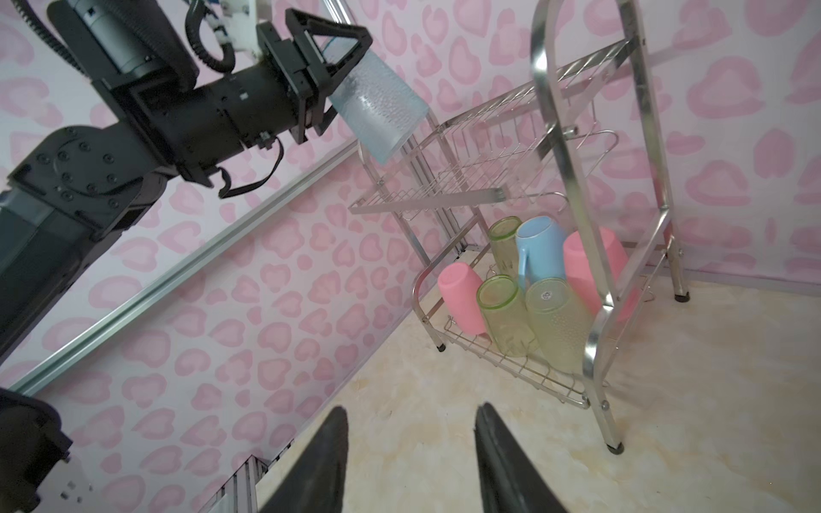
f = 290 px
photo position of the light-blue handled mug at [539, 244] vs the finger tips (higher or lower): higher
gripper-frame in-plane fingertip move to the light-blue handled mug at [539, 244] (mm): right 201 and down 89
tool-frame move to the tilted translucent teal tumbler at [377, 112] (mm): left 27, up 80 and forward 261
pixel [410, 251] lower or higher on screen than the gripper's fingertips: higher
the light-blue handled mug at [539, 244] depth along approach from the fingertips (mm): 327
